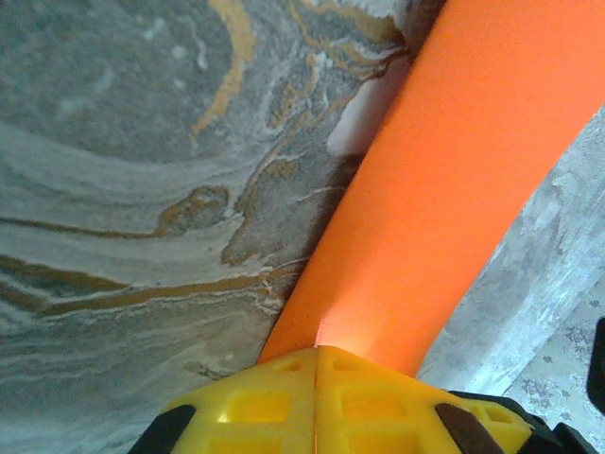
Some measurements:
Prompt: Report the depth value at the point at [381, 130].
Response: 6.0 centimetres

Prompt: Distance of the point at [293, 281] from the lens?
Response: 7.1 centimetres

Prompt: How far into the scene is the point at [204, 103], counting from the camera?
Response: 4.2 centimetres

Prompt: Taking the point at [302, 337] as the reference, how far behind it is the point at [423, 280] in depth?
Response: 2.7 centimetres

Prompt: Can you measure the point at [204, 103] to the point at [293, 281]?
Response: 3.9 centimetres

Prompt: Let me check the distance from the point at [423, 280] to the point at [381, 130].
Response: 6.1 centimetres

